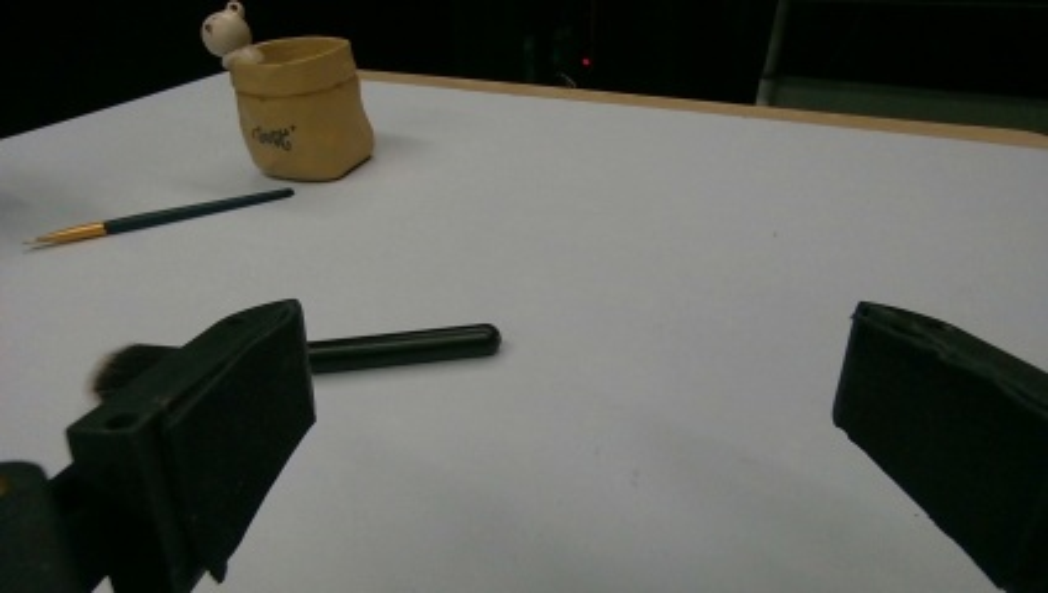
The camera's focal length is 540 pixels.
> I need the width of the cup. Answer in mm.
80 mm
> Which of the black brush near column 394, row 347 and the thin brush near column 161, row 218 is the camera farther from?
The thin brush
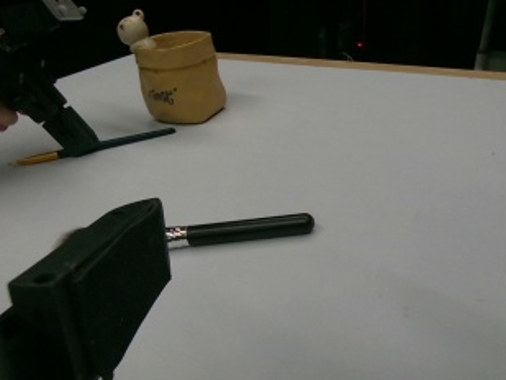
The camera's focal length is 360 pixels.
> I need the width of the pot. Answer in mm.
77 mm
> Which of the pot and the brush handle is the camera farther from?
The pot
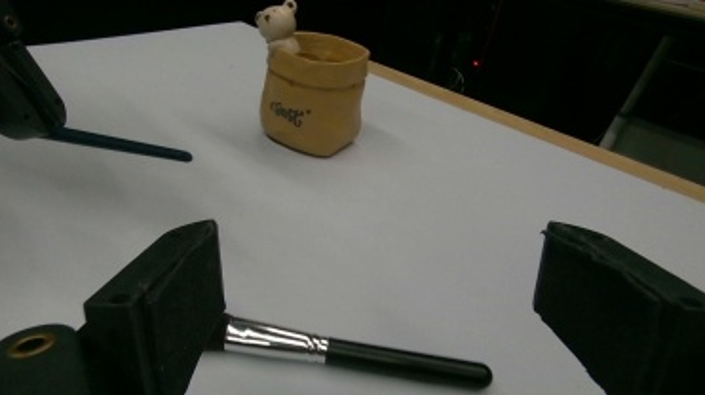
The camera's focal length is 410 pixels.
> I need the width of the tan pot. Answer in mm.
76 mm
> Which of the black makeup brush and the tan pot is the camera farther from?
The tan pot
